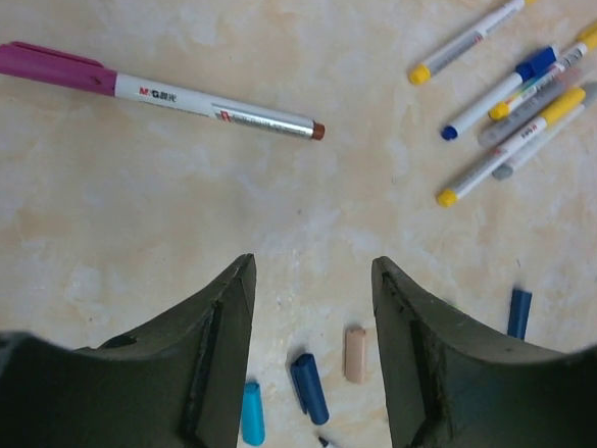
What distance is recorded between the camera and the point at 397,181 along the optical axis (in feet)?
0.786

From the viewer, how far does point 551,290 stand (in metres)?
0.307

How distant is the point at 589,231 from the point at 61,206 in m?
0.371

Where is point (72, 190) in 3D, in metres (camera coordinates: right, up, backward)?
(-0.098, 0.015, -0.176)

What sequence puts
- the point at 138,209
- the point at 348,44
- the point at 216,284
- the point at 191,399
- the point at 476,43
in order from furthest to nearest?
the point at 476,43, the point at 348,44, the point at 138,209, the point at 216,284, the point at 191,399

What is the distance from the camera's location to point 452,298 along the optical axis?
0.877ft

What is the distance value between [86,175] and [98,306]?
0.196 feet

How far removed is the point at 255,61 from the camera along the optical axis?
0.199 m

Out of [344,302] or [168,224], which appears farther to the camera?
[344,302]

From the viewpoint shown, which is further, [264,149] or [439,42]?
[439,42]

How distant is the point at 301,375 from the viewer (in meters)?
0.219

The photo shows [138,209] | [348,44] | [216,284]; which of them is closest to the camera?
[216,284]

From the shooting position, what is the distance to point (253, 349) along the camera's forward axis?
21.6cm

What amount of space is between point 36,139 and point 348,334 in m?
0.184

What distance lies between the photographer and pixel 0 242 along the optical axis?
0.551ft

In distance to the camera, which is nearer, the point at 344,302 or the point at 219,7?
the point at 219,7

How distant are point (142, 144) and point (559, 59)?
28.4cm

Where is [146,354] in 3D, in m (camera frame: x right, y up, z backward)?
(-0.024, -0.020, -0.063)

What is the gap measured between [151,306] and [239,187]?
0.235 feet

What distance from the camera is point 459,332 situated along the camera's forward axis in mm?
79

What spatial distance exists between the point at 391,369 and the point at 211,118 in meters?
0.141

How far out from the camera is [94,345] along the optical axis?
186mm

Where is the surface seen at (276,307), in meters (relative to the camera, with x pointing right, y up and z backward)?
(-0.012, -0.045, -0.218)
